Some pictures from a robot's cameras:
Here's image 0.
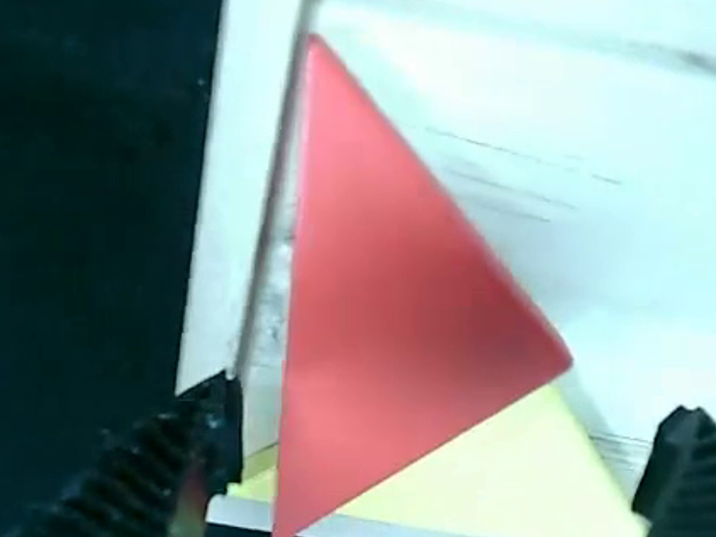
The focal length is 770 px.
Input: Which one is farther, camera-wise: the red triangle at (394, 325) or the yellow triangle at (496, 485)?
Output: the yellow triangle
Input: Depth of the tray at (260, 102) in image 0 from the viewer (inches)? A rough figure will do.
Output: 5 inches
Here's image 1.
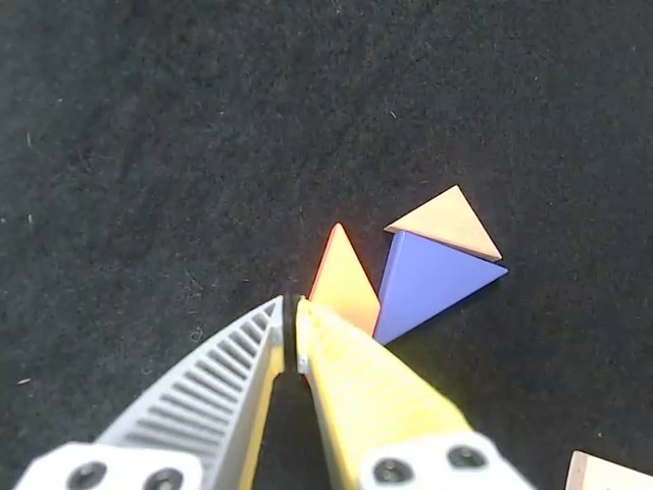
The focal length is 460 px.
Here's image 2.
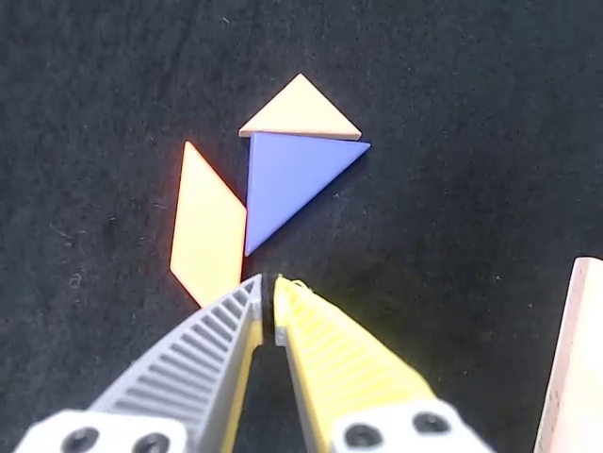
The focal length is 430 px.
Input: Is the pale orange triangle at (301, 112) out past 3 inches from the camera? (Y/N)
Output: Y
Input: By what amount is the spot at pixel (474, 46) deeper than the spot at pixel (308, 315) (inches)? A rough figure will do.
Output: 3 inches
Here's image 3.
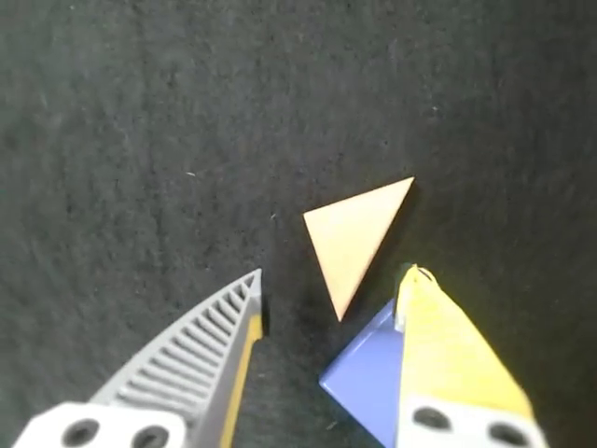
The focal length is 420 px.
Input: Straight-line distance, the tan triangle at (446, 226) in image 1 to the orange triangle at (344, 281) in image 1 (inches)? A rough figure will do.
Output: 2 inches
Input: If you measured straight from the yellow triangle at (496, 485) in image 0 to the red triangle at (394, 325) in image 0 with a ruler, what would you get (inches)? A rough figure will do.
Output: 2 inches
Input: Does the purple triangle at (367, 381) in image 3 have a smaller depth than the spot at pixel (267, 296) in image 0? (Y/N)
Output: Y
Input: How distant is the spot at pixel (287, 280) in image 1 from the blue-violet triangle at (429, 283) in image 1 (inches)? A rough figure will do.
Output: 2 inches
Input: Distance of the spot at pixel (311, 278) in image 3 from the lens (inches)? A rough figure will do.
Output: 5 inches
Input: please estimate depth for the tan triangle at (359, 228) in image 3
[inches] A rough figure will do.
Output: 5 inches
